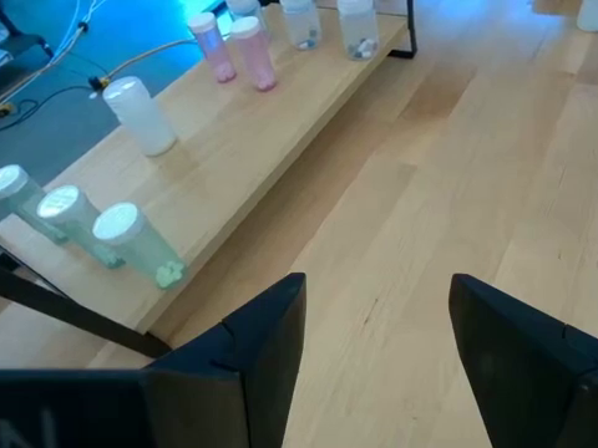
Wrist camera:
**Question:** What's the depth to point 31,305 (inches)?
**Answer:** 8.8 inches

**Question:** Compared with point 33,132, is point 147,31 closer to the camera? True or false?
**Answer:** false

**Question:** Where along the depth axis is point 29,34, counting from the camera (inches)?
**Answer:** 119.0 inches

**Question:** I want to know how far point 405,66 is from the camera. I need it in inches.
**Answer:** 17.5 inches

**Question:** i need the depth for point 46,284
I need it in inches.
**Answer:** 12.4 inches

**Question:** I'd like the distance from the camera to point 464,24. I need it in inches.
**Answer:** 18.5 inches

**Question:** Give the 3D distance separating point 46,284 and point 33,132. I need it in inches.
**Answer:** 99.1 inches

